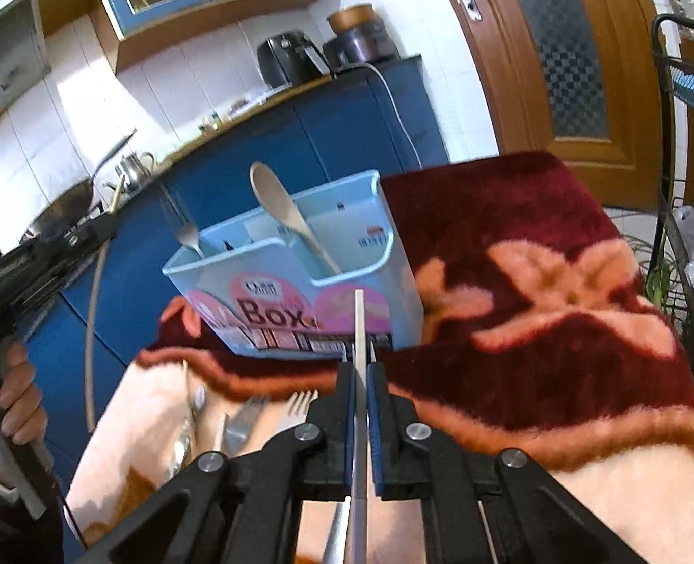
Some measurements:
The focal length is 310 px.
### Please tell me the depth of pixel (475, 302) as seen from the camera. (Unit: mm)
226

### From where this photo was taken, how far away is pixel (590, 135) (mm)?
863

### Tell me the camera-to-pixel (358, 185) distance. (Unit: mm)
203

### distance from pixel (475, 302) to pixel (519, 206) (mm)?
130

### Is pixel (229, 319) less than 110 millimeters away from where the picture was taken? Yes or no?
No.

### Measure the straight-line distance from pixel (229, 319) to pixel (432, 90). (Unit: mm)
1490

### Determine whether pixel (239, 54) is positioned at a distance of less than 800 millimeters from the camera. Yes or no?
No.

